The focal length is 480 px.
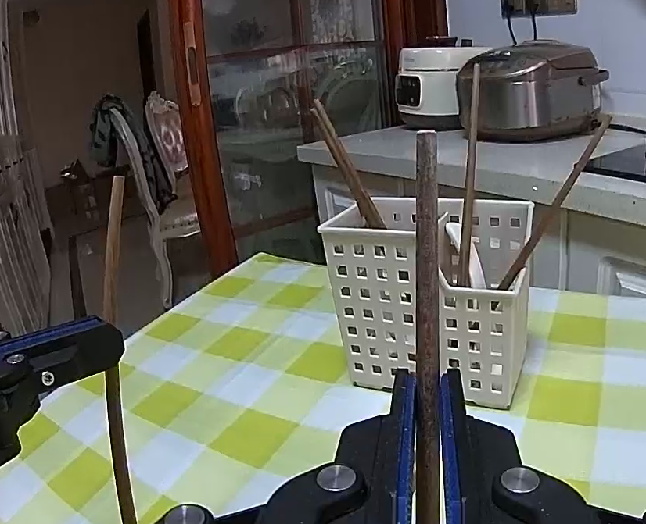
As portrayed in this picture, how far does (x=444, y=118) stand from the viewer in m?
1.150

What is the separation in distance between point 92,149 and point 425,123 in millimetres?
1748

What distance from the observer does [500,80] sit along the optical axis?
2.840 feet

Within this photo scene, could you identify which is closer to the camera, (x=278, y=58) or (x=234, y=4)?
(x=234, y=4)

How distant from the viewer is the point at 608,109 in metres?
1.030

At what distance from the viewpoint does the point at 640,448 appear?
26.8cm

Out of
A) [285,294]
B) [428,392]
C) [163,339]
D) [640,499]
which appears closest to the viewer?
[428,392]

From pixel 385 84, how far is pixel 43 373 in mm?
1558

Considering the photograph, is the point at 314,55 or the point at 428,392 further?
the point at 314,55

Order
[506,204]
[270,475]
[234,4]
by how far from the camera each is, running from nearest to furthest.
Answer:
1. [270,475]
2. [506,204]
3. [234,4]

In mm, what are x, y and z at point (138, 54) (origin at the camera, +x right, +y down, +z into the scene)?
(-2207, -2320, 4901)

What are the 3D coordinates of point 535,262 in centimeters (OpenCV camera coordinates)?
(33.4, -0.1, 71.4)

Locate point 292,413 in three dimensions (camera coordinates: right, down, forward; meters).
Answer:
(-0.028, 0.126, 0.394)

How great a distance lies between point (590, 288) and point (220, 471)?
1.878ft

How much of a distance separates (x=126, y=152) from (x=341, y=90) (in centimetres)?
125.6

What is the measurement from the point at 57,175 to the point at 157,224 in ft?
10.824

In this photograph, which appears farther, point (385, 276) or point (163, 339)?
point (163, 339)

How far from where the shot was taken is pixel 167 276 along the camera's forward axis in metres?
2.397

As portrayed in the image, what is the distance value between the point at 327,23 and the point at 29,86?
14.357 feet

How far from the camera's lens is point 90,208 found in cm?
520.4

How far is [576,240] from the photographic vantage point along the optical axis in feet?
2.068

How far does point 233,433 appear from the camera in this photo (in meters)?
0.380

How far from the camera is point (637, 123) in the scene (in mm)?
945
